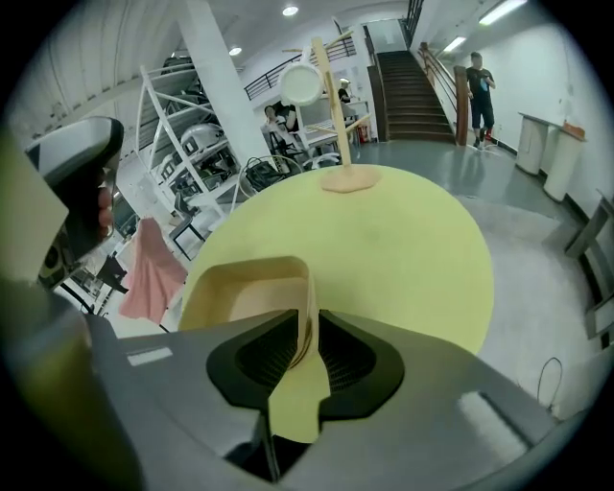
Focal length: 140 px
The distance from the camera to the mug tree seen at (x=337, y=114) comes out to 24.8 centimetres.
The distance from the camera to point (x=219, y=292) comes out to 19.1 centimetres.
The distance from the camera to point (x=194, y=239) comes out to 205.5 centimetres.
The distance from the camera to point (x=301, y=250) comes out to 23.9 centimetres.
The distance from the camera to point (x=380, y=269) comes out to 17.2 centimetres.
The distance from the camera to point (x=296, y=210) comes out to 32.7 centimetres.
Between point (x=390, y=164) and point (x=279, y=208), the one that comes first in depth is point (x=279, y=208).
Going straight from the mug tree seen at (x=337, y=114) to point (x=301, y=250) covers 29.6 centimetres.
